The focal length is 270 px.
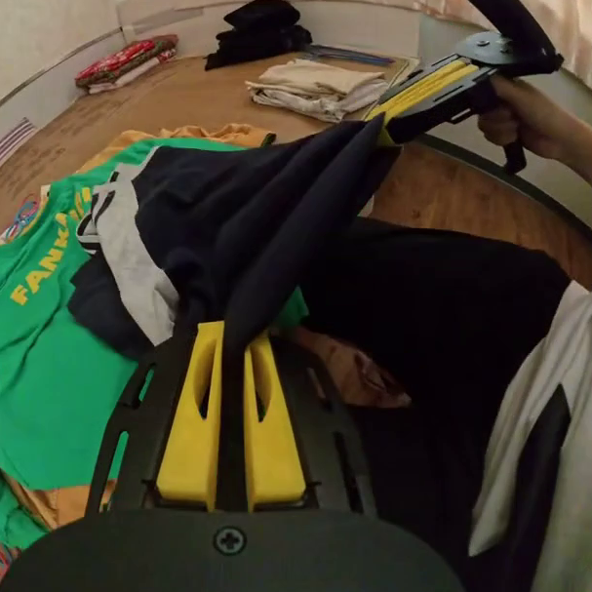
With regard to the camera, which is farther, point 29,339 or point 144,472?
point 29,339

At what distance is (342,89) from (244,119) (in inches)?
10.50

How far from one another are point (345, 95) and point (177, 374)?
0.729 meters

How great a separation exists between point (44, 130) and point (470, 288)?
2.151 meters

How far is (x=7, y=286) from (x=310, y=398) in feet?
1.888

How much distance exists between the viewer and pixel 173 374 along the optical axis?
84mm

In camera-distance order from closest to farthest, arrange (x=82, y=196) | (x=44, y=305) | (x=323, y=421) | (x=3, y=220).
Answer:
(x=323, y=421)
(x=44, y=305)
(x=82, y=196)
(x=3, y=220)

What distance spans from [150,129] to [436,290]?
894 mm

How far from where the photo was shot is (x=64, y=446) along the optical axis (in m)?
0.187

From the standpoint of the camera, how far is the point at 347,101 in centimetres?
59.2

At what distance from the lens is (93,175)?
0.430 m

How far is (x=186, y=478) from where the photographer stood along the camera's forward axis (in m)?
0.054

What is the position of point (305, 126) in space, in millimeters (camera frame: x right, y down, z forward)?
(40, -409, 604)

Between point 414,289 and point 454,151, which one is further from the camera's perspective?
point 454,151

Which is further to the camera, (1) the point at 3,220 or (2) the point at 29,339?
(1) the point at 3,220

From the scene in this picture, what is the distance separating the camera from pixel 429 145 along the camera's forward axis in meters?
1.465

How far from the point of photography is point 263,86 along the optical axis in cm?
65.6

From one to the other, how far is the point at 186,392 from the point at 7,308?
0.495m

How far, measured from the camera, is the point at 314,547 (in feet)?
0.133

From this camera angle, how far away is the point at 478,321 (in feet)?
0.761

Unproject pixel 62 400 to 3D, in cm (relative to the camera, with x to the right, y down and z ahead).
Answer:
(-25.5, 11.3, 21.3)

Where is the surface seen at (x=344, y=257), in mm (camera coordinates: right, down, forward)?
(55, -43, 309)

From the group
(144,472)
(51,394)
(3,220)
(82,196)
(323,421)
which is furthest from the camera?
(3,220)
